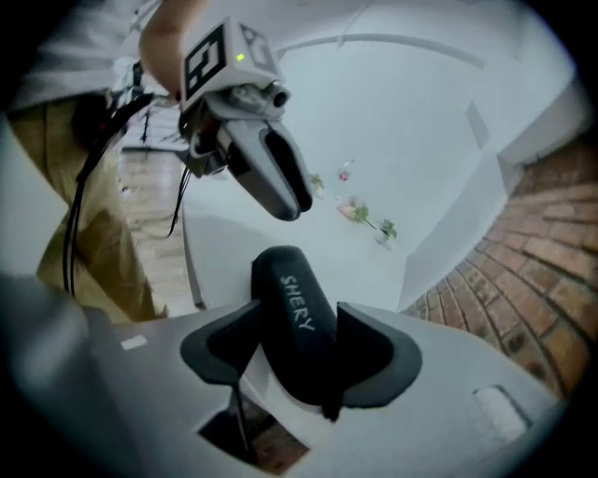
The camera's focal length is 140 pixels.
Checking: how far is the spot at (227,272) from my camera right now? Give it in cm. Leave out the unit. 16.5
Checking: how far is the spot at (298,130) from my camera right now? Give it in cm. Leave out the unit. 67.7
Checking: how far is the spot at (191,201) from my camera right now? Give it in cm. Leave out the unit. 23.1
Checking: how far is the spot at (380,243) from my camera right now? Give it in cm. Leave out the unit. 49.4
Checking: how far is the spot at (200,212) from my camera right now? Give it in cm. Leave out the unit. 22.3
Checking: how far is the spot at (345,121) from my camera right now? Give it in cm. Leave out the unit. 59.9
